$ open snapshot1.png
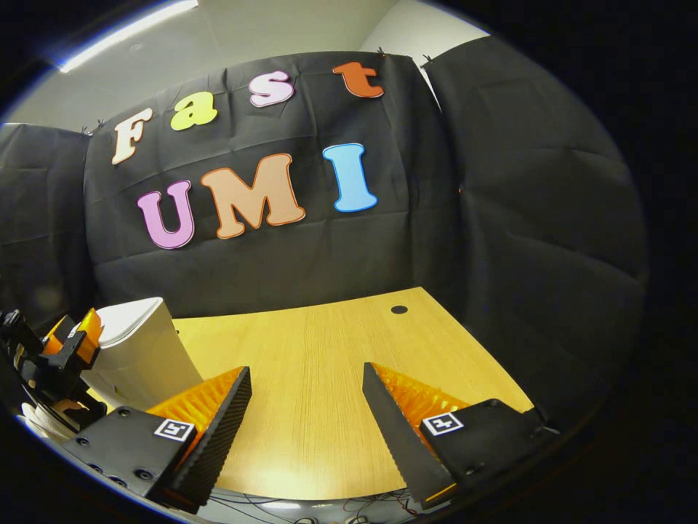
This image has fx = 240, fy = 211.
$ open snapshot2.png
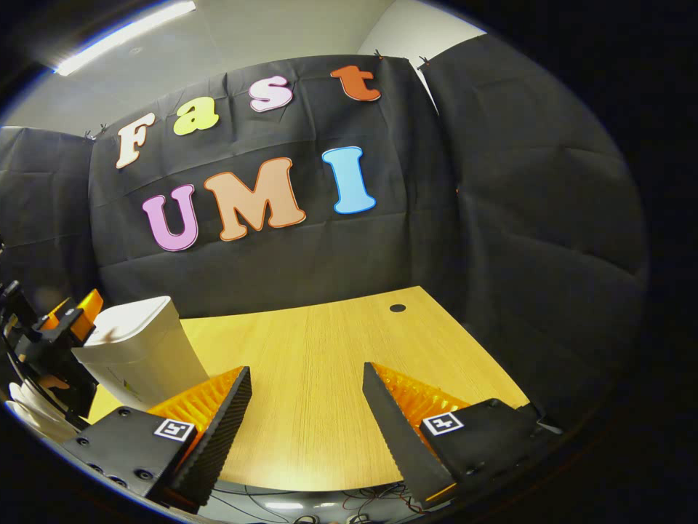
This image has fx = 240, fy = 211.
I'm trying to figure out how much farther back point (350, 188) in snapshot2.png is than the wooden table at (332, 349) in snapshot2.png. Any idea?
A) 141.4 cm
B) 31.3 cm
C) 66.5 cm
B) 31.3 cm
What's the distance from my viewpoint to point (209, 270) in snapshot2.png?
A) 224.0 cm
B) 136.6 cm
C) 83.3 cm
C) 83.3 cm
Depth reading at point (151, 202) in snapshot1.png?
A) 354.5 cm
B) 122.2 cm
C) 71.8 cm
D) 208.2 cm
C) 71.8 cm
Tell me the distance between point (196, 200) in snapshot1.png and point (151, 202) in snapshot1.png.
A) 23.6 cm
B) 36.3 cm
A) 23.6 cm
